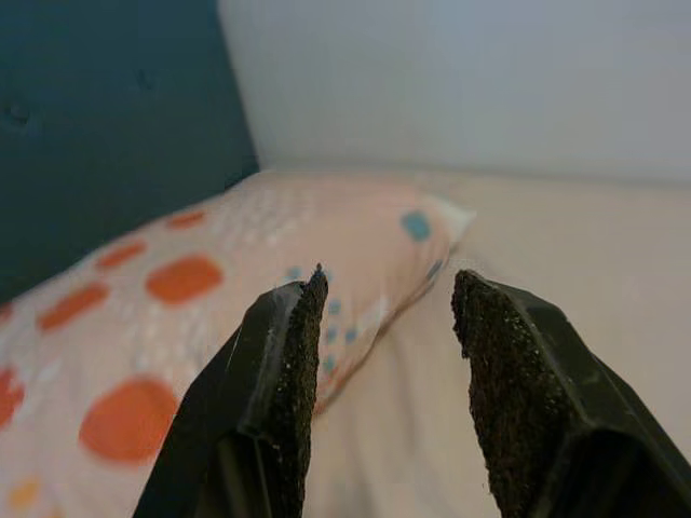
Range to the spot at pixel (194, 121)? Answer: about 81.6 cm
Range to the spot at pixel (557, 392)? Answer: about 6.2 cm
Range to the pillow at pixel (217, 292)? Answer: about 35.6 cm
